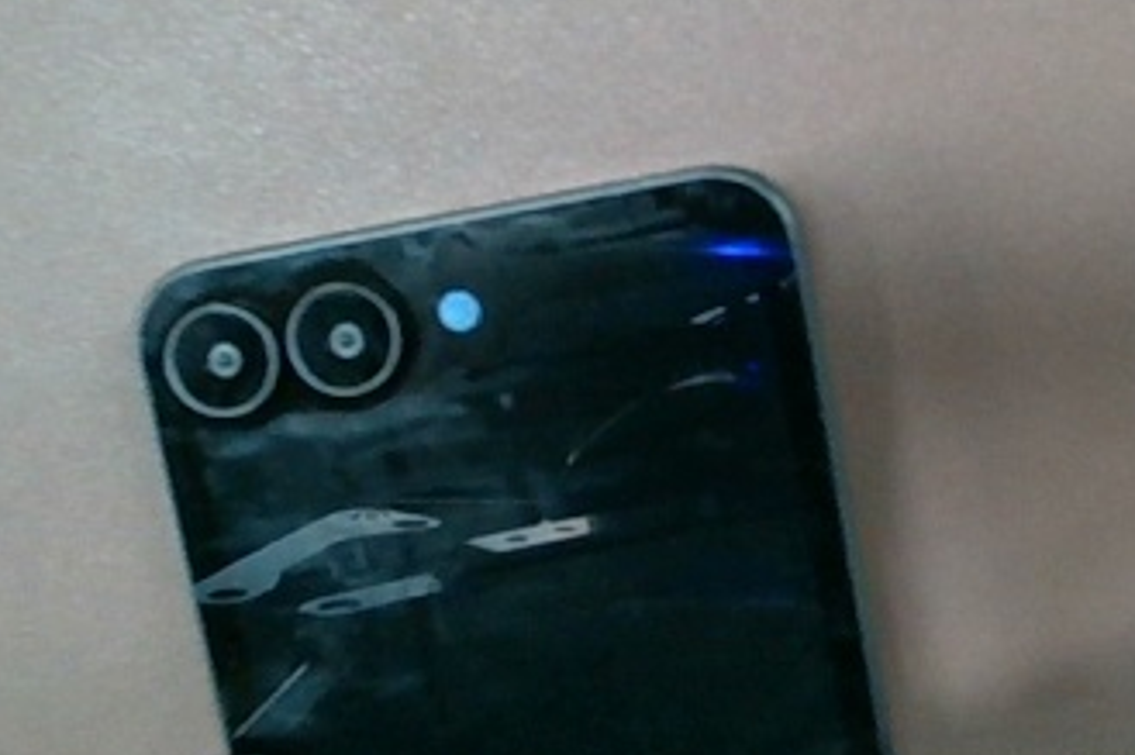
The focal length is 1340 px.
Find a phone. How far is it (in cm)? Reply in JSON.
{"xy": [501, 463], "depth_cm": 14.3}
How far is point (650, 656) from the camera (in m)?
0.146
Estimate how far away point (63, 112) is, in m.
0.150
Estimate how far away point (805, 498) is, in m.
0.145
